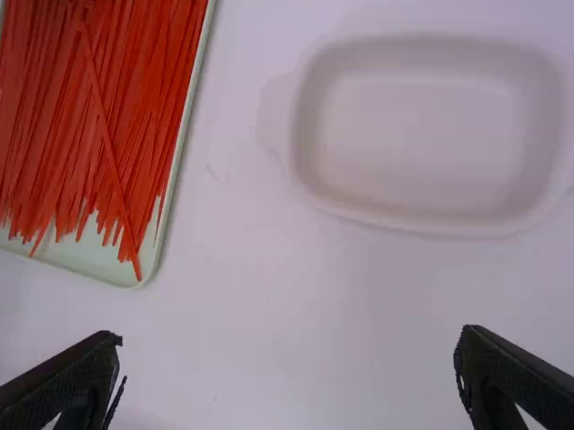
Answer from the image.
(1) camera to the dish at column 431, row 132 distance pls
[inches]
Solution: Depth: 11.2 inches.
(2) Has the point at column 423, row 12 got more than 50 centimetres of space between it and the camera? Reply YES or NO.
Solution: NO
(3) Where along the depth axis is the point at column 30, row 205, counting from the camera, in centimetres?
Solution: It's 37.8 centimetres away.
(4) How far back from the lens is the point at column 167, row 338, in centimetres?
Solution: It's 33.4 centimetres away.
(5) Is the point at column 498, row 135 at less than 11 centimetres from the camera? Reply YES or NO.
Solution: NO
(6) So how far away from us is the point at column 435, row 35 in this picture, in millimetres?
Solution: The camera is 256 millimetres from the point at column 435, row 35.
